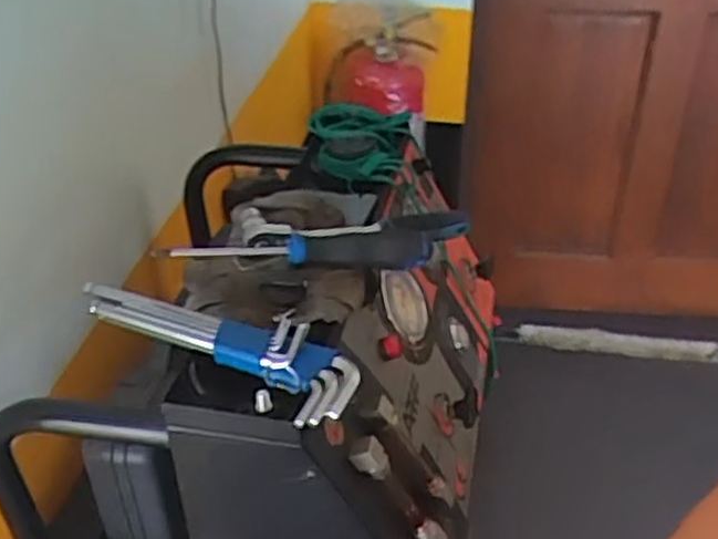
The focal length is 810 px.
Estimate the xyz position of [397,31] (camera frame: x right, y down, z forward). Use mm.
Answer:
(65, -398, 1359)

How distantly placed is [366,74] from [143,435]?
93.3 centimetres

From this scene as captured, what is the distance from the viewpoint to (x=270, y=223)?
2.032ft

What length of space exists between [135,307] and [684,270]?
63.35 inches

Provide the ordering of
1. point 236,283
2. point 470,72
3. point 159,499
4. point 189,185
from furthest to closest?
1. point 470,72
2. point 189,185
3. point 159,499
4. point 236,283

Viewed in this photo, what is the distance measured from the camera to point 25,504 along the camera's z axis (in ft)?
2.093

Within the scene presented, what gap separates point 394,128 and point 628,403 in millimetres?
1401

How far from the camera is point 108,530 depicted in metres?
0.690

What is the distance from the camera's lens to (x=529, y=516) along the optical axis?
1972 mm

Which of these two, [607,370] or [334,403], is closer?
[334,403]

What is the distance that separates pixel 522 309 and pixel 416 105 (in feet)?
1.869

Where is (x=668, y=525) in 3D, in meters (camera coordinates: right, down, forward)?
(0.774, 0.639, 2.023)

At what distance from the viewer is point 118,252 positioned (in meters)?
1.023

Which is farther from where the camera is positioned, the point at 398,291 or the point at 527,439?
the point at 527,439

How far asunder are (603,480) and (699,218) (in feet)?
2.239

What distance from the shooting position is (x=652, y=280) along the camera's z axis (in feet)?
6.279

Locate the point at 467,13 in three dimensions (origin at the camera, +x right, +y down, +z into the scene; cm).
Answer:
(21.3, -50.3, 159.6)

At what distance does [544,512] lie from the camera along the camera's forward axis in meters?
1.975

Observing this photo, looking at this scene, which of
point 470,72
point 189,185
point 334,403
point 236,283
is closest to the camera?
point 334,403

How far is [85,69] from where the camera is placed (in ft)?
2.196

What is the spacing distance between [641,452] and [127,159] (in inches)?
62.96

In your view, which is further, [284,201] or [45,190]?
[45,190]

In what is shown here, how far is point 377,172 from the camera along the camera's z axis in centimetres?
73.9
